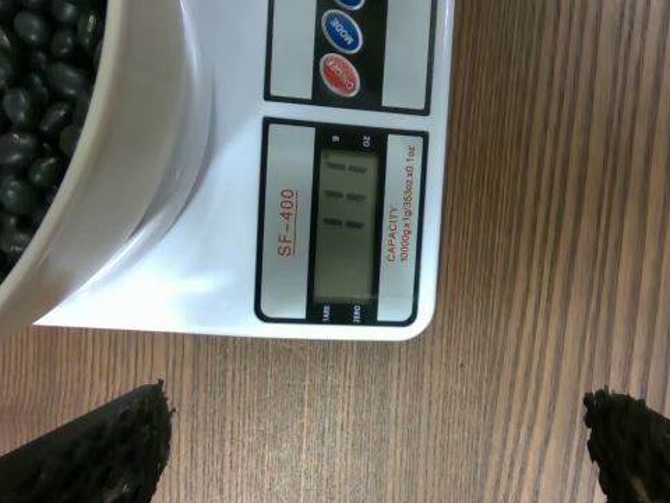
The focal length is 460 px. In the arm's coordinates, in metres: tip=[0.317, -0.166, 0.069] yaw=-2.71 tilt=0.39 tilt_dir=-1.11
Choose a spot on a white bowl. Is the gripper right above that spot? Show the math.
White bowl: pixel (130, 139)
Going straight down, the gripper lands at: (390, 336)
Error right in the picture ≈ -0.046 m
Error up in the picture ≈ 0.054 m
Picture right, in the arm's axes = (cos(yaw), sin(yaw)) = (cos(-2.71), sin(-2.71)) = (-0.908, -0.418)
Picture up, in the arm's axes = (-sin(yaw), cos(yaw)) = (0.418, -0.908)
Move = error right · picture right + error up · picture up = -0.046 · (-0.908, -0.418) + 0.054 · (0.418, -0.908) = (0.064, -0.030) m
New position = tip + move = (0.317, -0.166) + (0.064, -0.030) = (0.381, -0.196) m
Distance to move = √(0.064² + (-0.030)²) = 0.071 m
Lined up (within 0.02 m)? 0.071 ≥ 0.02, so no
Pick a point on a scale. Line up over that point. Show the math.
Scale: pixel (295, 256)
Going straight down, the gripper lands at: (390, 336)
Error right in the picture ≈ -0.032 m
Error up in the picture ≈ 0.028 m
Picture right, in the arm's axes = (cos(yaw), sin(yaw)) = (cos(-2.71), sin(-2.71)) = (-0.908, -0.418)
Picture up, in the arm's axes = (-sin(yaw), cos(yaw)) = (0.418, -0.908)
Move = error right · picture right + error up · picture up = -0.032 · (-0.908, -0.418) + 0.028 · (0.418, -0.908) = (0.041, -0.012) m
New position = tip + move = (0.317, -0.166) + (0.041, -0.012) = (0.358, -0.178) m
Distance to move = √(0.041² + (-0.012)²) = 0.043 m
Lined up before moving (within 0.02 m)? 0.043 ≥ 0.02, so no
